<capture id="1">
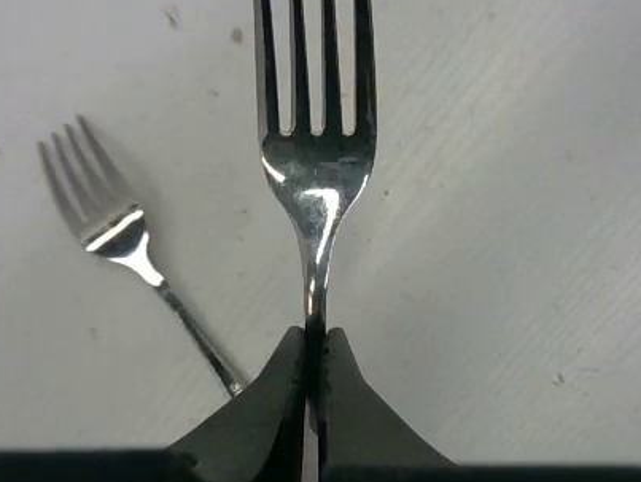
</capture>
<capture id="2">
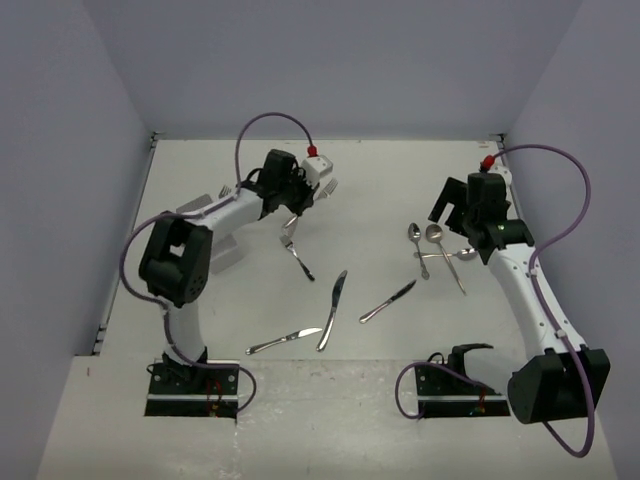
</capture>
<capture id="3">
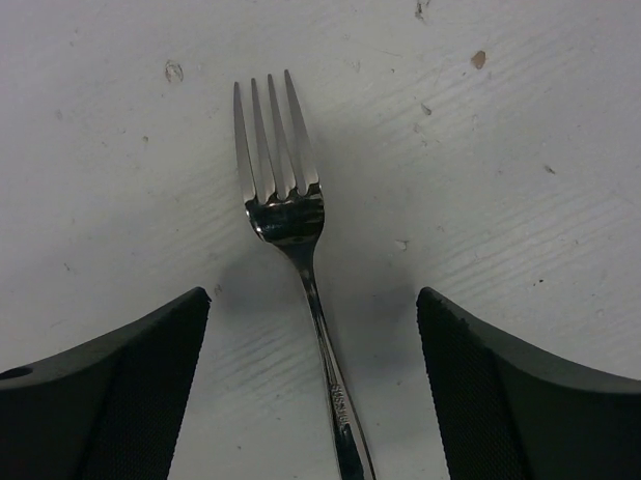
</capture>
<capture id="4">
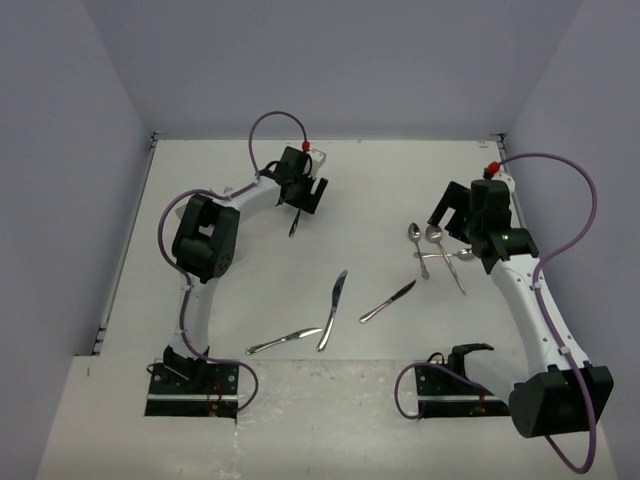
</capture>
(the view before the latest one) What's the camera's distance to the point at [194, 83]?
0.145 metres.

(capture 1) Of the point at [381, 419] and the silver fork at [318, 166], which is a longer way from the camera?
The silver fork at [318, 166].

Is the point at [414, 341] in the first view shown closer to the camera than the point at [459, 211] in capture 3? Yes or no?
No.

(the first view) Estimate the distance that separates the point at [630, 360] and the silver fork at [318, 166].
0.150 metres.

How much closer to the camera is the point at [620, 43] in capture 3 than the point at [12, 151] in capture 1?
0.110 metres.

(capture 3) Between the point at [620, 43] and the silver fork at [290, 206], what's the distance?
0.123 metres.

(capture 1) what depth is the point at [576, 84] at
0.228 metres.

